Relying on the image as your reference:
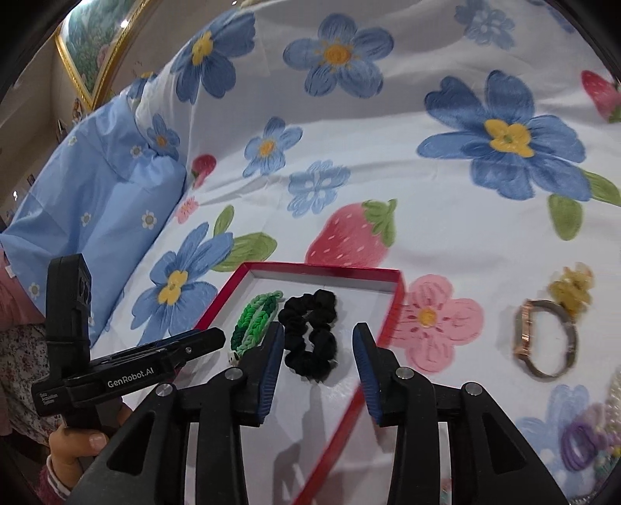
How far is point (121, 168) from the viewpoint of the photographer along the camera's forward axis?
551 mm

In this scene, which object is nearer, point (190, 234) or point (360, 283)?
point (360, 283)

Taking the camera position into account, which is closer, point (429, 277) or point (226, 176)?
point (429, 277)

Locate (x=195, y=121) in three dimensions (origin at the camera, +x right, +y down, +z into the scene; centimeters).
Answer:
(-29.1, -35.2, 44.9)

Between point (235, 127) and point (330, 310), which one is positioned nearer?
point (330, 310)

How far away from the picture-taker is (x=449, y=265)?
18.5 centimetres

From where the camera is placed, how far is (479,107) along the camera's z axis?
24.3 cm

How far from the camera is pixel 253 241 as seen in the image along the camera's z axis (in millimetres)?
355

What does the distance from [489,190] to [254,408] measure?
281mm

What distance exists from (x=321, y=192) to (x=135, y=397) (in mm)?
425

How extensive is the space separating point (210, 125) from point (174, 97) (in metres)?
0.145

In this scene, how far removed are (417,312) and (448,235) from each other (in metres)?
0.082

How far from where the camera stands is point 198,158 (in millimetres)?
540

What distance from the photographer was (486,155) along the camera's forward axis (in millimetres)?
227

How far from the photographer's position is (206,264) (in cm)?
36.5

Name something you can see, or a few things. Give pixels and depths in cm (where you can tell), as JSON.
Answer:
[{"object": "watch", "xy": [543, 342]}, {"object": "red box", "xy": [392, 311], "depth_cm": 16.7}]

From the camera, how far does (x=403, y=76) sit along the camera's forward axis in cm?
26.6

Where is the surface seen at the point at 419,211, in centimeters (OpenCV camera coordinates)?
(10.9, -5.8, 22.9)
